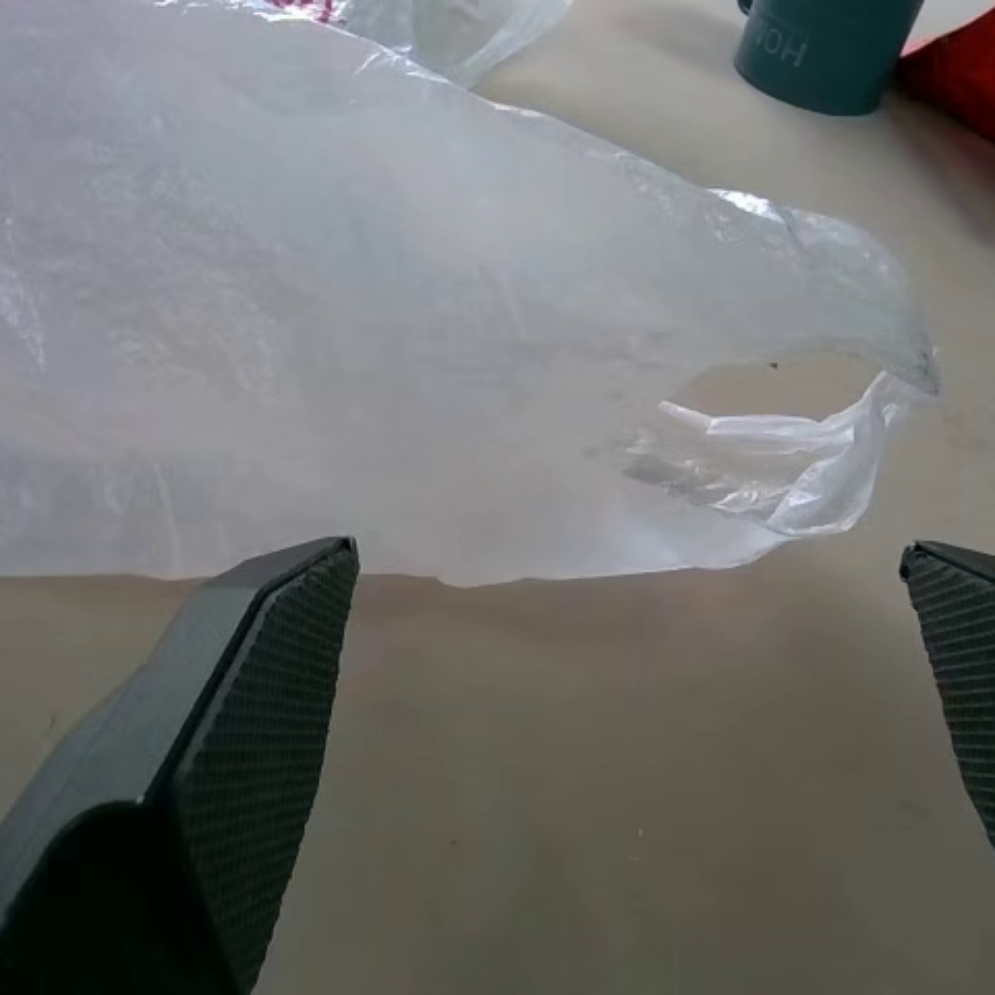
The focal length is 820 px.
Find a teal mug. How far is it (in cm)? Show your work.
Location: (805, 52)
Edge pixels: (736, 58), (896, 58)
Size in pixels = 896 - 736 = 160 px
Actual size: about 6.7 cm
Depth = focal length * actual size / size in pixels = 820 * 6.7 / 160 = 34.3 cm
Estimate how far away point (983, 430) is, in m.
0.210
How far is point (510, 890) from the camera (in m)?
0.109
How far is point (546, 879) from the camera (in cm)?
11.2
